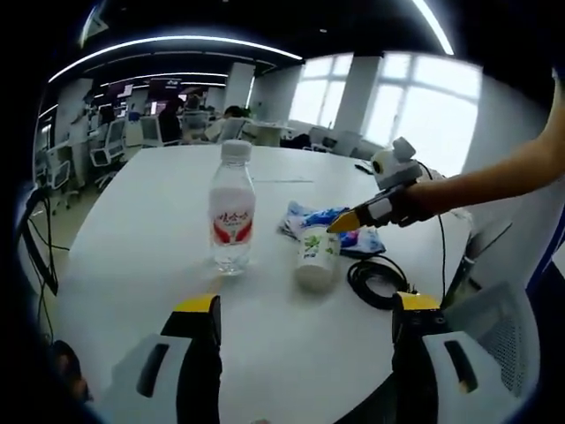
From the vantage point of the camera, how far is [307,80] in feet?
11.807

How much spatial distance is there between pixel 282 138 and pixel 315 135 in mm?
579

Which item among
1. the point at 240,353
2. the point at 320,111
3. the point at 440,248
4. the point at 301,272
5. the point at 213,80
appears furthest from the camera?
the point at 213,80

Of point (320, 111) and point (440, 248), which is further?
point (320, 111)

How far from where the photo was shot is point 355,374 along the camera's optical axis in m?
0.152

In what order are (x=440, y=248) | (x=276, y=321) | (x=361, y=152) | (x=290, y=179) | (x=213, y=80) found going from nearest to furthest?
1. (x=276, y=321)
2. (x=440, y=248)
3. (x=290, y=179)
4. (x=361, y=152)
5. (x=213, y=80)

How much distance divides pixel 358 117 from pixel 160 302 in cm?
329.2

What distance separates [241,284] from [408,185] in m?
0.289

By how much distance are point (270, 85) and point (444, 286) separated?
6395 millimetres

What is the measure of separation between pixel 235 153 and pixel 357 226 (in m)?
0.187

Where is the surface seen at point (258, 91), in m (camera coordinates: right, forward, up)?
(-1.446, 5.138, 4.282)

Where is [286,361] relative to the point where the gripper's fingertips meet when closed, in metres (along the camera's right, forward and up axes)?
(-0.013, 0.034, -0.104)

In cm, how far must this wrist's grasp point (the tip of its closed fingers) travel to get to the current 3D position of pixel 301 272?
12.3

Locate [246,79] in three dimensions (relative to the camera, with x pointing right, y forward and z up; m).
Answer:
(-1.666, 4.399, 4.240)

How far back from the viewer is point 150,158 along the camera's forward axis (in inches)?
23.24

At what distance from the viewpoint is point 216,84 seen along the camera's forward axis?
4.420 meters

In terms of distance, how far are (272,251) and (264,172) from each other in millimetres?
426

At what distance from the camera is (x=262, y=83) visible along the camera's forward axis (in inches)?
198.44

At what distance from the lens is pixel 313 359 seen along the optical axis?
0.543 ft

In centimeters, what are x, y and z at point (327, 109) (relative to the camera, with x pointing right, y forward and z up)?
(53.2, 333.3, 220.8)

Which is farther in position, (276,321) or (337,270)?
(337,270)

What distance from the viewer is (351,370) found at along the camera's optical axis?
15.6 centimetres

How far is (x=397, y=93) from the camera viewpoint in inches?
81.73

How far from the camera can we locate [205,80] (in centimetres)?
416.7

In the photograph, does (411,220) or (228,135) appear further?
(228,135)

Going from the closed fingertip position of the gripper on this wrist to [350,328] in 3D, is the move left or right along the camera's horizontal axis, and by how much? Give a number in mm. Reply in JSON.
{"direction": "right", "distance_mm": 68}

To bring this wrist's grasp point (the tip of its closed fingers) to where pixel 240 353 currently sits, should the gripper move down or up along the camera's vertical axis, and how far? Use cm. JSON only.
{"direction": "down", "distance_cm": 9.4}
